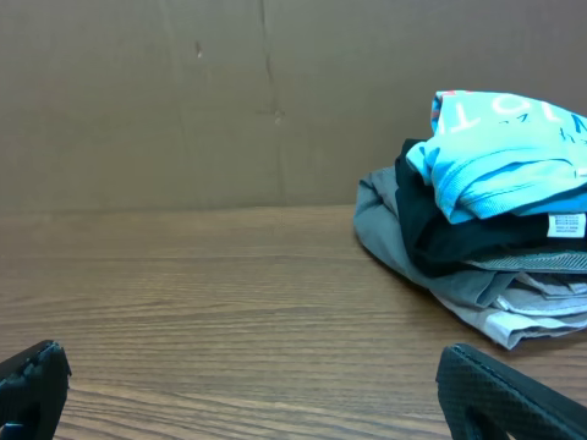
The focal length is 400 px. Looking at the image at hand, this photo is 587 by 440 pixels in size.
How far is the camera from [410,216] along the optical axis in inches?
15.20

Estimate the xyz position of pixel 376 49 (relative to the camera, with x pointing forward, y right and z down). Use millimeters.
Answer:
(552, 111, -233)

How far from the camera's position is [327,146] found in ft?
2.02

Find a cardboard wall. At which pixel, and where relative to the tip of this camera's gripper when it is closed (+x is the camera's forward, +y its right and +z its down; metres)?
(109,99), offset (0.514, -0.286, -0.229)

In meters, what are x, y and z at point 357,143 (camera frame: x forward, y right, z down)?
(0.611, 0.095, -0.115)

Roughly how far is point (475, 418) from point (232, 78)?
0.57 m

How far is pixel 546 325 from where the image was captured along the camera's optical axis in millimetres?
338

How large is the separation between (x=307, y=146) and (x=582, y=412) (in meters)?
0.57

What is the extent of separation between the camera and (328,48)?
1.821 ft

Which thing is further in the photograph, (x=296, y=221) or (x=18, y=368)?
(x=296, y=221)

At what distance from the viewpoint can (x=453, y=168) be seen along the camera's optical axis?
347 millimetres

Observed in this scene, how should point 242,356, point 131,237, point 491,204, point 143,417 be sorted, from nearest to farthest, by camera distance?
point 143,417 < point 491,204 < point 242,356 < point 131,237

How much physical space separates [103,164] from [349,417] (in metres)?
0.57

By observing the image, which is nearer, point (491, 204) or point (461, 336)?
point (491, 204)

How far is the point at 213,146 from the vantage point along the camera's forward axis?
0.63 m

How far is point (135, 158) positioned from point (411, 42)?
18.04 inches

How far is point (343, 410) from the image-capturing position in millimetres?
301

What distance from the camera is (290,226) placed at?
23.13 inches
